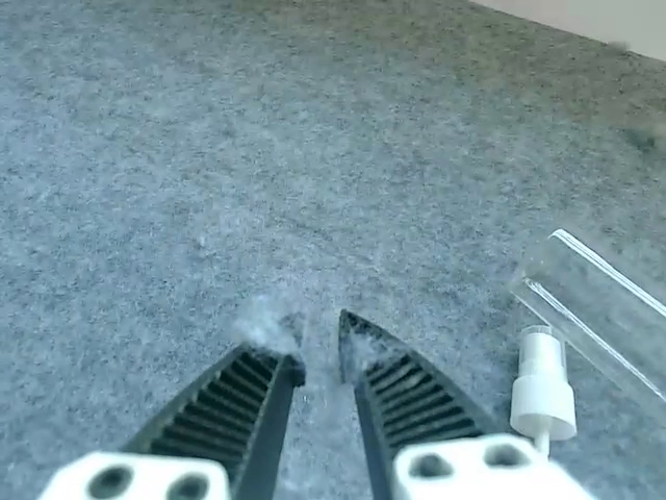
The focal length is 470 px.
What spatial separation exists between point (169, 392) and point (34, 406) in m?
0.051

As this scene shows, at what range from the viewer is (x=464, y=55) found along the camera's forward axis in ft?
1.128

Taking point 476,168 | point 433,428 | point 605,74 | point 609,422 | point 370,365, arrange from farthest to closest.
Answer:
1. point 605,74
2. point 476,168
3. point 609,422
4. point 370,365
5. point 433,428

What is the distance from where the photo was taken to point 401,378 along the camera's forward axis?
102 millimetres

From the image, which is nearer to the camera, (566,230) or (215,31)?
(566,230)

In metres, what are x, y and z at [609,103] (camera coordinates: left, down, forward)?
(-0.184, -0.097, 0.314)

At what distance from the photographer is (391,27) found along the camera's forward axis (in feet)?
1.194

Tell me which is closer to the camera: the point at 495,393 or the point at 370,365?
the point at 370,365

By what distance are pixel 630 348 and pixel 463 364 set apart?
0.075m

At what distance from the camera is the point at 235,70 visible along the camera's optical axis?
1.063ft

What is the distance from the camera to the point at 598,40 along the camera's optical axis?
377 millimetres

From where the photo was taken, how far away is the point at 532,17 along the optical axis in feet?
1.272

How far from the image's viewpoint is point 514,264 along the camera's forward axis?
23.3 centimetres

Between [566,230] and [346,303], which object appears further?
[566,230]

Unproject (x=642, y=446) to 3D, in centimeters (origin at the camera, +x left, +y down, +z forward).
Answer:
(-12.0, 7.7, 18.2)

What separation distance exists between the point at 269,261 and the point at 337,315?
44mm

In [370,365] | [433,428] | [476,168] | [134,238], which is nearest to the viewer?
[433,428]

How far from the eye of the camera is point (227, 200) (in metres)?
0.251

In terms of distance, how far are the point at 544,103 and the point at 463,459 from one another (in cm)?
29.4

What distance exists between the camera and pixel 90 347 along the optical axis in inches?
7.84

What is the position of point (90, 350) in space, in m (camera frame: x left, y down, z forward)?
(0.102, 0.043, 0.198)

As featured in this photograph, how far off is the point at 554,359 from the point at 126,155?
24.2 centimetres

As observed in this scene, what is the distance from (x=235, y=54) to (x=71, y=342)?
0.227 m
